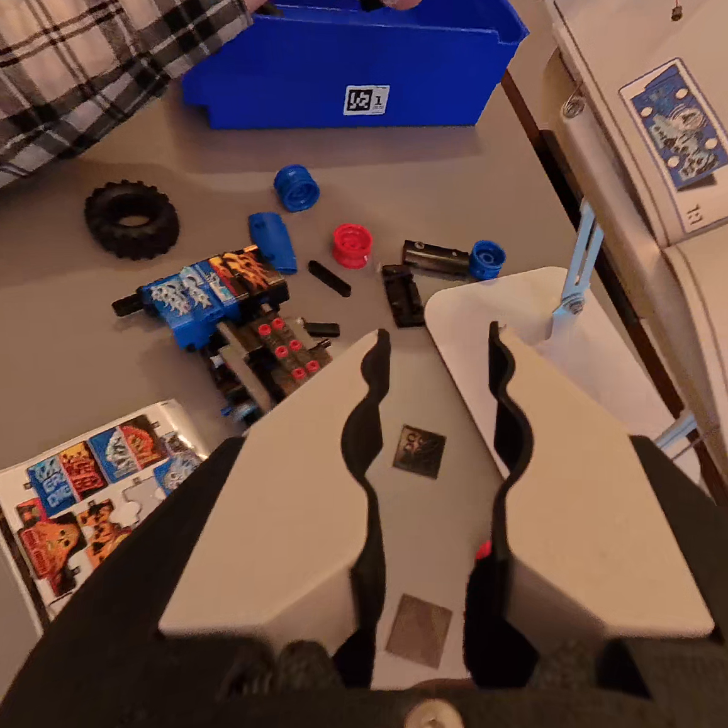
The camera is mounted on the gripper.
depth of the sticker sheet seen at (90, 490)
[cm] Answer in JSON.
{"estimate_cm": 31.1}

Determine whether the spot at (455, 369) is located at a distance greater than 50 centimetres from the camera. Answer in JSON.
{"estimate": false}

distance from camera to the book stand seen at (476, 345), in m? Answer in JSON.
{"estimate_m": 0.395}

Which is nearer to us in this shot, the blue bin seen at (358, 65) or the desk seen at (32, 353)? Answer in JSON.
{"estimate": "desk"}

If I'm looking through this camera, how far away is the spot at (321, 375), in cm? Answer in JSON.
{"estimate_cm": 11.3}

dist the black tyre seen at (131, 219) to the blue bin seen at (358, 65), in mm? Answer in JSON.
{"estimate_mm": 220}

